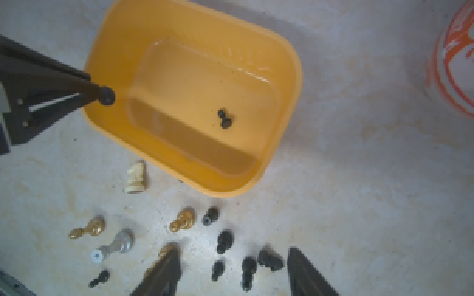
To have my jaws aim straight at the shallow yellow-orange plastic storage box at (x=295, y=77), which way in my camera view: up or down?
up
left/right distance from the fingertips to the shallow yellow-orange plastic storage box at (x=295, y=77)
2.2 inches right
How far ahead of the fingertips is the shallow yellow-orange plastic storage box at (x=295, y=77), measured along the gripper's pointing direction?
4.4 inches
